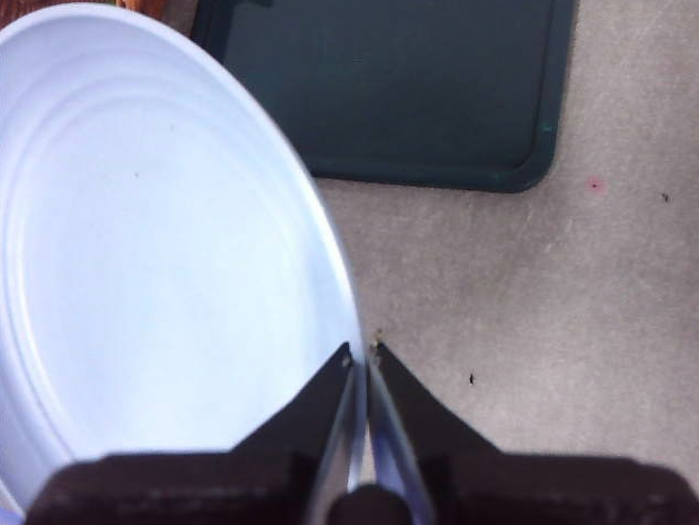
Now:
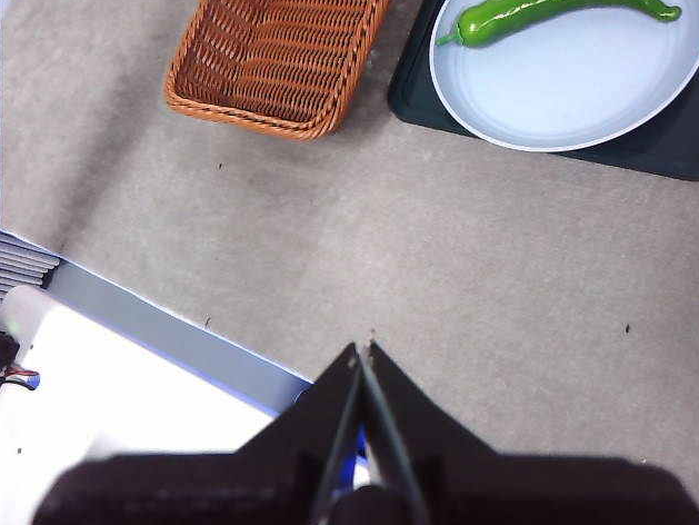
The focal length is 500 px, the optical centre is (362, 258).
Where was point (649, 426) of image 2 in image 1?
hidden
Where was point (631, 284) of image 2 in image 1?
[467, 324]
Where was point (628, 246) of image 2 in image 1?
[457, 280]
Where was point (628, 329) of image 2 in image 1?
[472, 380]
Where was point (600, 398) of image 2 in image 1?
hidden
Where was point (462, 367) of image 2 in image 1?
hidden
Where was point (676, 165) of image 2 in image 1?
[492, 177]
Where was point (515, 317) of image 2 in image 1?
hidden
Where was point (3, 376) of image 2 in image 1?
out of view
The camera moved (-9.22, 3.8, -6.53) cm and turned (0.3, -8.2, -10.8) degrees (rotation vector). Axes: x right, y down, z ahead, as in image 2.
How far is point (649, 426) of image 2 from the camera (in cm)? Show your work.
Same point in image 1: hidden, so can't triangulate
Estimated depth ≈ 32.7 cm
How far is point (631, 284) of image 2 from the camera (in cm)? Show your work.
Same point in image 1: (467, 324)
Lens distortion: small
Corrected for the turn = (467, 324) rotated by (-0.3, 8.2, 10.8) degrees = (529, 356)
Disparity in x = 529 - 631 = -102 px
Pixels from centre = 529 - 362 = 167 px
Depth = (focal length × move right - pixels from centre × move ahead) / disparity = (500 × (-9.22) - 167 × (-6.53)) / (-102) = (-4610 - (-1090.51)) / (-102) = -3519.49 / (-102) = 34.5 cm
